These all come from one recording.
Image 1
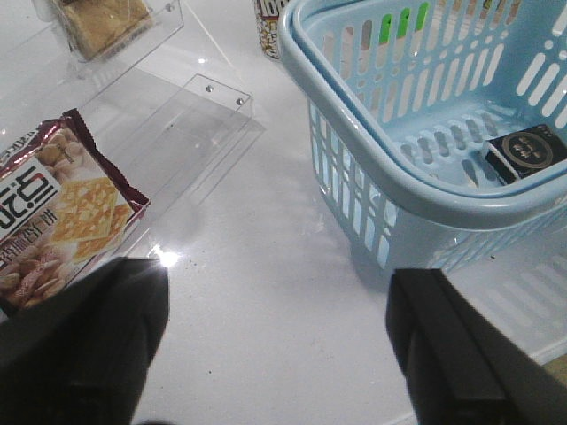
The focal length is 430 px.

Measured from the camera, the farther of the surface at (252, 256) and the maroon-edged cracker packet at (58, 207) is the surface at (252, 256).
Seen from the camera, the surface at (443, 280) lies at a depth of 10.1 cm.
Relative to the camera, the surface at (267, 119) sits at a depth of 52.0 cm.
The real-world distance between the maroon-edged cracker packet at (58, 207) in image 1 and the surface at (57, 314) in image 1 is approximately 30.1 cm.
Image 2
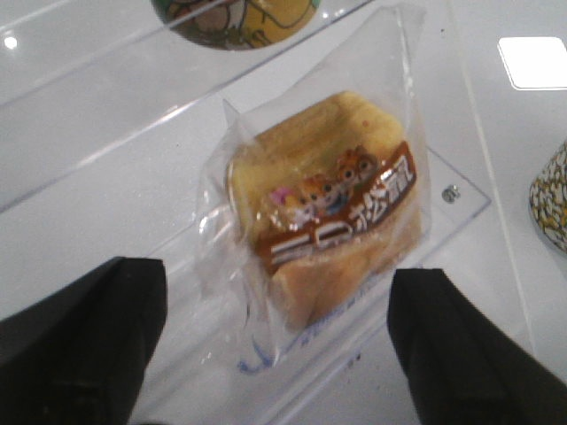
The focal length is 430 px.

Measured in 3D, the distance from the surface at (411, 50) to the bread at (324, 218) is 31.5 cm.
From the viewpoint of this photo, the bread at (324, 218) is 18.8 cm away.
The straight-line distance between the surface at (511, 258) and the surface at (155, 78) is 34.0 cm.
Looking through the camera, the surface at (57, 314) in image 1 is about 8.0 cm away.
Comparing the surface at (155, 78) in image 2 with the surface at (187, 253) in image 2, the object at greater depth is the surface at (155, 78) in image 2.
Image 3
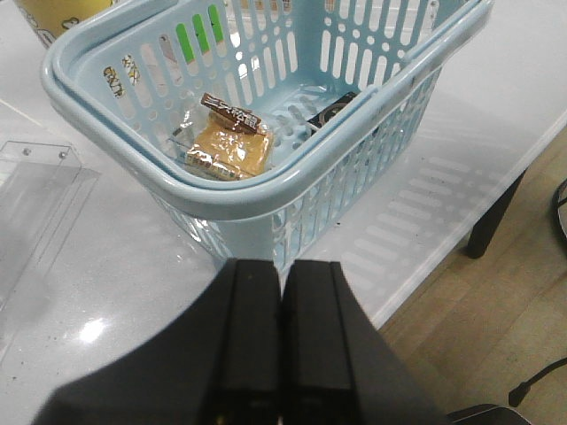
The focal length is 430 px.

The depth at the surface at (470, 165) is 46.5 cm.
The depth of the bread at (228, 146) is 42.7 cm.
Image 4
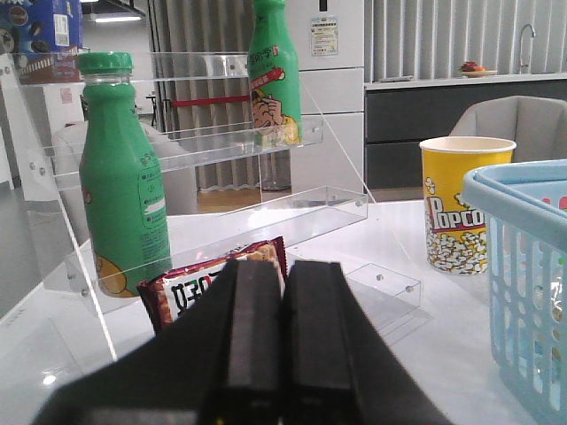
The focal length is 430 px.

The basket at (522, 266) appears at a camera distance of 34.0 cm.
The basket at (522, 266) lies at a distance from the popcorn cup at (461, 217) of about 24.3 cm.
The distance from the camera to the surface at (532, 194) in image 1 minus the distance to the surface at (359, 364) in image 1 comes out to -13.3 cm.
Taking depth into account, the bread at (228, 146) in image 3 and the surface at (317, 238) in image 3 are 12.6 cm apart.
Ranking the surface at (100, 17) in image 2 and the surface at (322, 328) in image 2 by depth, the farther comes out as the surface at (100, 17) in image 2.
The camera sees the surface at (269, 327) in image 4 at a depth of 8.6 cm.
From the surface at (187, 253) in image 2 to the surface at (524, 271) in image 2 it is 24.7 cm.
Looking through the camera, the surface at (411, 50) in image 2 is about 43.9 cm away.
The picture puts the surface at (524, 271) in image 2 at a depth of 32.1 cm.
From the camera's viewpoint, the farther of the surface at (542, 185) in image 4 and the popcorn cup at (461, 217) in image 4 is the popcorn cup at (461, 217) in image 4.
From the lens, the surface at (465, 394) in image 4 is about 38.6 cm away.
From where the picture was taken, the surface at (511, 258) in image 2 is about 32.6 cm away.
